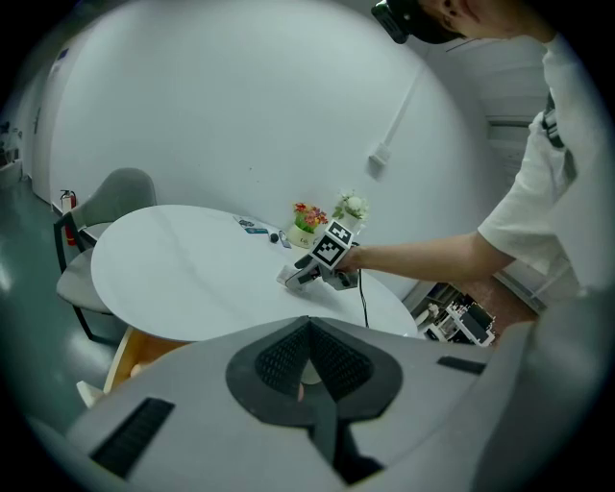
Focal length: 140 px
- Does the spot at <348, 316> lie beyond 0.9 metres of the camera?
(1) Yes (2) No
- (2) No
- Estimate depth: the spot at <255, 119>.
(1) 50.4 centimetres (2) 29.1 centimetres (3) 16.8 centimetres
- (1) 50.4 centimetres
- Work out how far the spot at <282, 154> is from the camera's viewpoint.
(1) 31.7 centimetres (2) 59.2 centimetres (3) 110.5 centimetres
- (2) 59.2 centimetres
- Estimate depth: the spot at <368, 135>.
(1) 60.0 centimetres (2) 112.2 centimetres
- (1) 60.0 centimetres
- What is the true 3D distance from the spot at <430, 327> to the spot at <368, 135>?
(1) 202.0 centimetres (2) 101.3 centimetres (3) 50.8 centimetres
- (1) 202.0 centimetres
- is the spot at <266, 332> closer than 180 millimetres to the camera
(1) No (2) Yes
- (2) Yes
